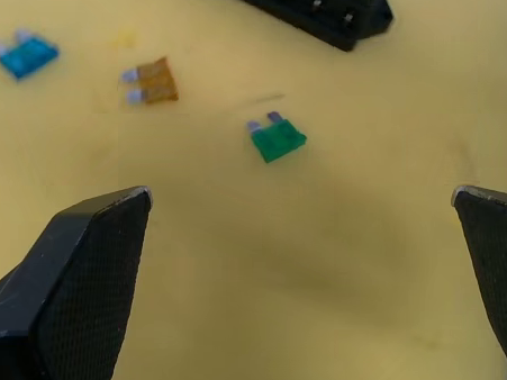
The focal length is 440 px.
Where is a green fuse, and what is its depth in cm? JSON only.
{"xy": [275, 139], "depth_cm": 16.4}
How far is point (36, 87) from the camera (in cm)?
15.8
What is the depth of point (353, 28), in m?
0.192
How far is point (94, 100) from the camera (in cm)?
15.9
